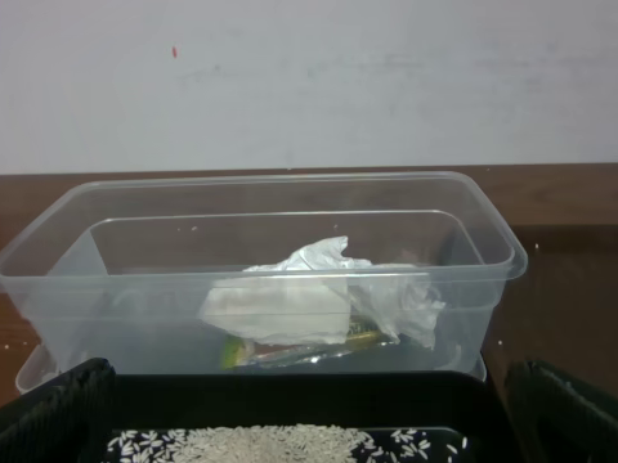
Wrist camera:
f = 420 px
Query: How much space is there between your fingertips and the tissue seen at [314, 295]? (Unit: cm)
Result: 14.8 centimetres
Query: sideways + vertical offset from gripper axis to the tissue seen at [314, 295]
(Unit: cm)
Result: Right by 0.2 centimetres, down by 6.7 centimetres
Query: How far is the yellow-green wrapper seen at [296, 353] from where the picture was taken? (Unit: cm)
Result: 26.8 centimetres
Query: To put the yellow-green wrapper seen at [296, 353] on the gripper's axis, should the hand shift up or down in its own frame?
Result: Down
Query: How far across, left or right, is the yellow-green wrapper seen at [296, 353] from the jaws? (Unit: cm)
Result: Left by 0.9 centimetres
